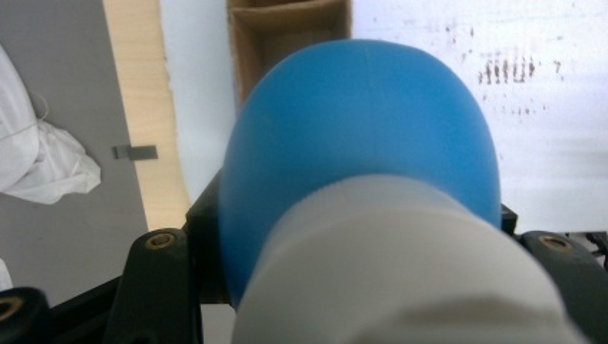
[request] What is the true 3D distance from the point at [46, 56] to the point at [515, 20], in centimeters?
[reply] 135.0 centimeters
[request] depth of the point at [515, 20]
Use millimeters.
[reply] 392 millimeters
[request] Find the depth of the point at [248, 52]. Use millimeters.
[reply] 308 millimeters
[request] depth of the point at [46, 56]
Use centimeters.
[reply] 106.2 centimeters
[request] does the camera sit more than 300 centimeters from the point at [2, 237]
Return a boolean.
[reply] false
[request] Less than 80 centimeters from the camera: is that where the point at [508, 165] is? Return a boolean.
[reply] true
